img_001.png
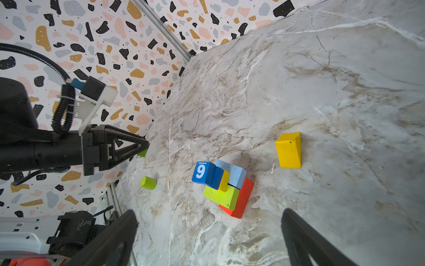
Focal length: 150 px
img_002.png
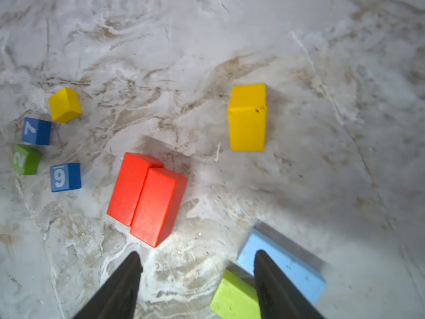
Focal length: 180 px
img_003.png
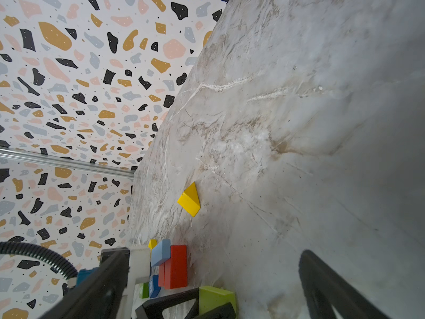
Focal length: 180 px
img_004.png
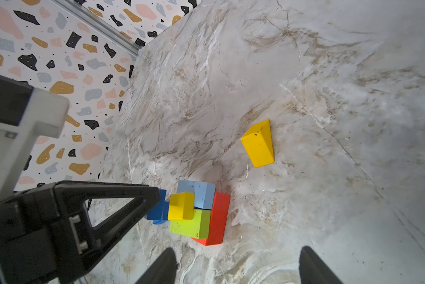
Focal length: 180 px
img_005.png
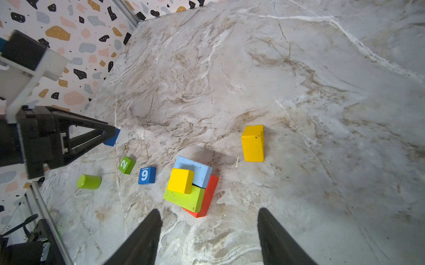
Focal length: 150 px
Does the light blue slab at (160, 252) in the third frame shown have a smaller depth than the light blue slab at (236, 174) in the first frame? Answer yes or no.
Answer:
No.
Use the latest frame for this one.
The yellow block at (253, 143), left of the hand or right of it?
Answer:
right
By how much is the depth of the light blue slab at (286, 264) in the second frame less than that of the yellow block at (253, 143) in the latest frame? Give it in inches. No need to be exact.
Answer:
3
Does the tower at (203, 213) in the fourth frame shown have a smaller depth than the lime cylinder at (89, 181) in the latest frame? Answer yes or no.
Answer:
Yes.
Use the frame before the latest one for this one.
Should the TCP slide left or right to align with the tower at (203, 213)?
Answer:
left
